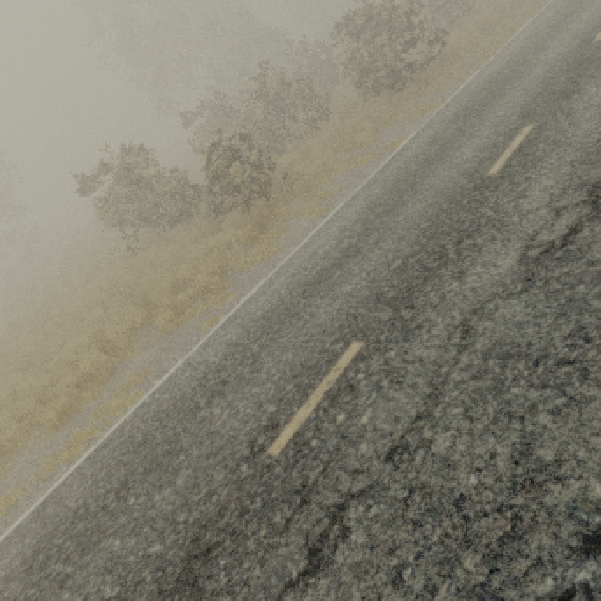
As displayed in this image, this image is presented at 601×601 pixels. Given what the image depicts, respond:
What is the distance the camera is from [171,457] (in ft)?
21.8

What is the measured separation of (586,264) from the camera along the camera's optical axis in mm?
6082

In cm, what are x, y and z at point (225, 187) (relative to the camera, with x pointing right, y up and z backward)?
(-223, 331, -1594)

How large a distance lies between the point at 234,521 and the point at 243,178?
37.3ft

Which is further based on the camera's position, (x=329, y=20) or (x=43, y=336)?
(x=329, y=20)

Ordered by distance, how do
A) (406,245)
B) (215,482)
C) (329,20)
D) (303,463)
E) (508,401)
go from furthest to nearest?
(329,20), (406,245), (215,482), (303,463), (508,401)

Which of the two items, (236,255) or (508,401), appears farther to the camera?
(236,255)

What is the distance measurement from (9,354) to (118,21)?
29682mm

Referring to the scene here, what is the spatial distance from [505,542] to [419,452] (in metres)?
1.05

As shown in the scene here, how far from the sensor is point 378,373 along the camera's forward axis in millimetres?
6098

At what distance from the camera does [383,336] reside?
262 inches

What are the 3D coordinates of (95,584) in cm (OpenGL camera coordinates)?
(-199, -271, -537)

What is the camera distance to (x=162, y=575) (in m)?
5.04

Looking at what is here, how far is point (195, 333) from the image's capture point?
10.5m

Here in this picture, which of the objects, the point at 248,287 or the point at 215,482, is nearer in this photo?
the point at 215,482

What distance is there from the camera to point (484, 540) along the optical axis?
404 centimetres

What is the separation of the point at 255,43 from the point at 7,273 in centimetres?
2367

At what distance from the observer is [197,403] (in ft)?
24.7

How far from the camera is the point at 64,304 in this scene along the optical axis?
1799cm

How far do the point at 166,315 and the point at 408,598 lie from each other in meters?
8.07

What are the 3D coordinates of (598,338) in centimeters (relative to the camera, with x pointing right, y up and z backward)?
(245, -29, -515)

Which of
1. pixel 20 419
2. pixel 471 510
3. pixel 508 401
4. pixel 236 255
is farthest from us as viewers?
pixel 236 255

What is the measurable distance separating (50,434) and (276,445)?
5.84m
